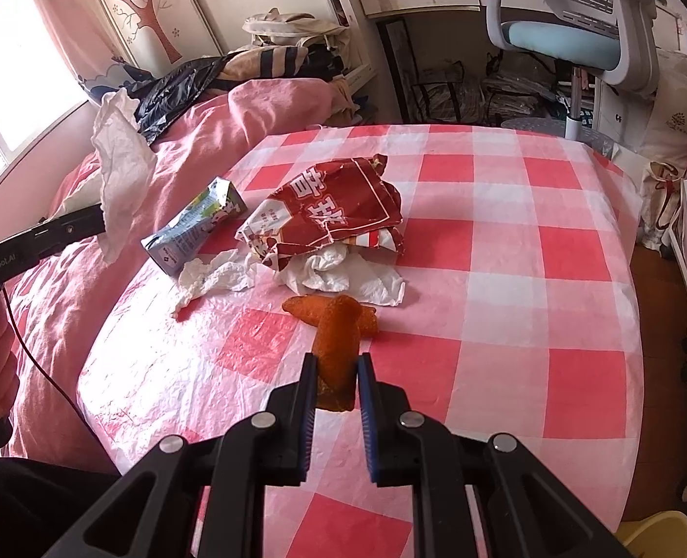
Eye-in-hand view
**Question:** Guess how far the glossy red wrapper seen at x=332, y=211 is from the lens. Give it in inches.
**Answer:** 9.4 inches

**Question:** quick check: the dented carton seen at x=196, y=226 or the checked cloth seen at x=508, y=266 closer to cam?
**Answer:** the checked cloth

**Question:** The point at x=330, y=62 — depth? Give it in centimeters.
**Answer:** 74.6 centimeters

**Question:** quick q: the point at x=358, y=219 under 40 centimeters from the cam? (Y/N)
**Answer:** Y

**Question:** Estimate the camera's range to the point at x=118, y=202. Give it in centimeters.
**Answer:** 11.7 centimeters

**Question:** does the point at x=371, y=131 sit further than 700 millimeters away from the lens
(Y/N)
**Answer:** N

